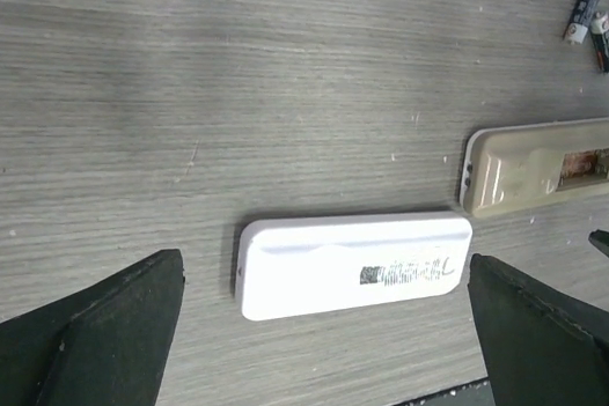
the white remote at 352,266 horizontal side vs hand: right
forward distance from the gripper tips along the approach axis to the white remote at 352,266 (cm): 5.1
